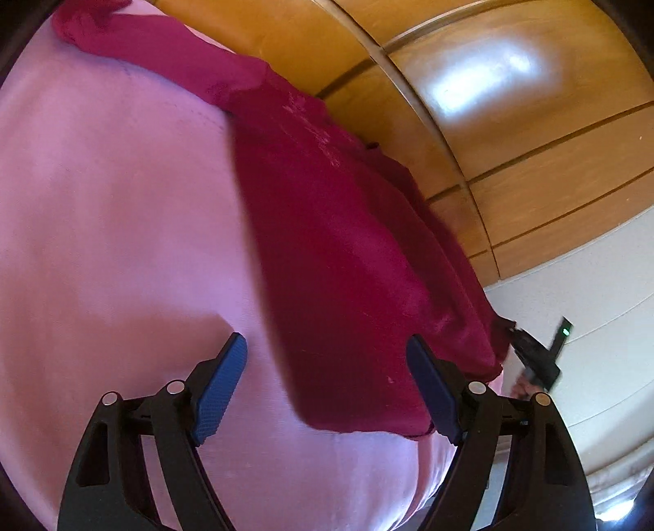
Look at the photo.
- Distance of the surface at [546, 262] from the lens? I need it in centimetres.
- approx. 74.3 centimetres
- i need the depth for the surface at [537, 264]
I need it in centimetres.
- approx. 76.3 centimetres
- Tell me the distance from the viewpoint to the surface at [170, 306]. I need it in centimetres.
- approx. 8.6 centimetres
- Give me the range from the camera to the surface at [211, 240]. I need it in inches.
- approx. 4.5 inches
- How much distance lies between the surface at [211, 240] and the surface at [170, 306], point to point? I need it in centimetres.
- approx. 4.1 centimetres
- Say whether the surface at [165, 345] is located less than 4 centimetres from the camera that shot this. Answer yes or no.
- no
